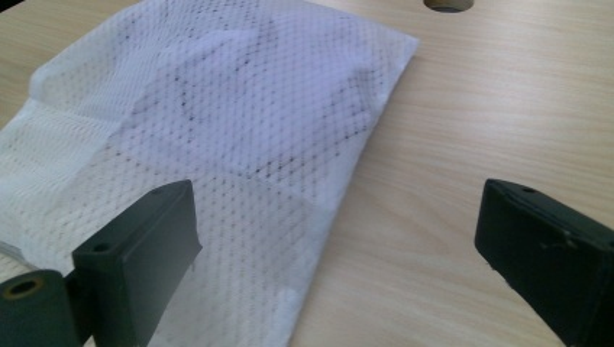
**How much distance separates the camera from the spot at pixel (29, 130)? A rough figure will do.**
25 cm

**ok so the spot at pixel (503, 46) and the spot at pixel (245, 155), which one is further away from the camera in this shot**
the spot at pixel (503, 46)

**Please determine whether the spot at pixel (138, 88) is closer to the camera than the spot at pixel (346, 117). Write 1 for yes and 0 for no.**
0

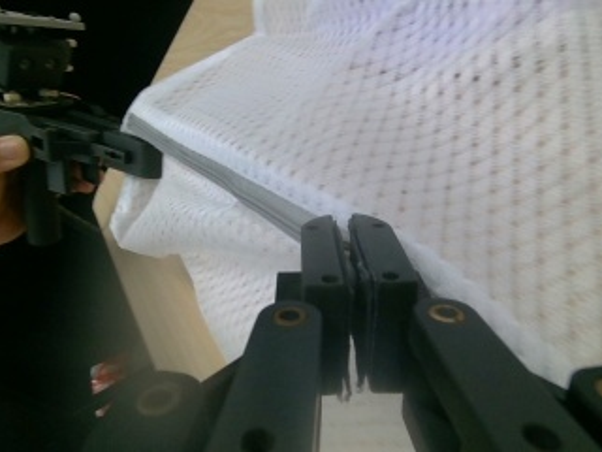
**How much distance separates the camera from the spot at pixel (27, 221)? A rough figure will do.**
29 cm

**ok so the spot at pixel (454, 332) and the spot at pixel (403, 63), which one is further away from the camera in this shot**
the spot at pixel (403, 63)

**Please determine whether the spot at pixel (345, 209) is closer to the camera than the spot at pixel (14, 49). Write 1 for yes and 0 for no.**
1

